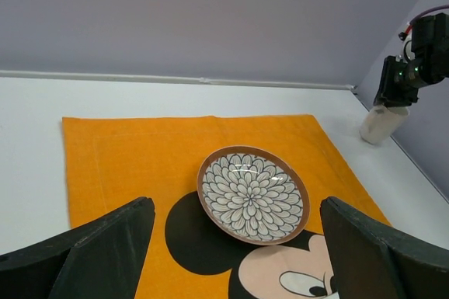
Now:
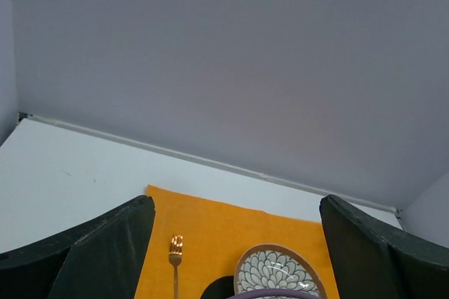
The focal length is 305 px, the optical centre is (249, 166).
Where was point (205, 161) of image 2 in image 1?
[130, 78]
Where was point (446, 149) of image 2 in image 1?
[393, 2]
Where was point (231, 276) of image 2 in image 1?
[195, 192]
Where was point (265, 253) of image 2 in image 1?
[226, 158]
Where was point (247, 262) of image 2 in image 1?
[209, 172]
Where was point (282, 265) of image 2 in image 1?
[249, 166]
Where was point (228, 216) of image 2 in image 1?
[174, 130]
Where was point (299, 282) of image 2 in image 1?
[271, 178]
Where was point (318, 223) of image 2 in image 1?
[277, 115]
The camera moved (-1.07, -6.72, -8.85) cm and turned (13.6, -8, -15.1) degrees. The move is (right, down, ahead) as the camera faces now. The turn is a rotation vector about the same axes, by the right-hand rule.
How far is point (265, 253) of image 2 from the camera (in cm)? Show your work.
Match in image 1: (226, 158)
Lens distortion: small
Corrected for the turn = (226, 158) rotated by (-13.6, 8, 15.1) degrees = (262, 230)
Parallax in y = 230 - 253 = -23 px
Pixels from centre = 230 - 166 = 64 px
Depth = (focal length * move down - pixels from centre * move ahead) / parallax = (305 * (-6.72) - 64 * (-8.85)) / (-23) = (-2049.6 - (-566.4)) / (-23) = -1483.2 / (-23) = 64.5 cm
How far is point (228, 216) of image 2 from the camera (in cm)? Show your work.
Match in image 1: (174, 130)
Lens distortion: small
Corrected for the turn = (174, 130) rotated by (-13.6, 8, 15.1) degrees = (220, 190)
Parallax in y = 190 - 216 = -26 px
Pixels from centre = 190 - 166 = 24 px
Depth = (focal length * move down - pixels from centre * move ahead) / parallax = (305 * (-6.72) - 24 * (-8.85)) / (-26) = (-2049.6 - (-212.4)) / (-26) = -1837.2 / (-26) = 70.7 cm
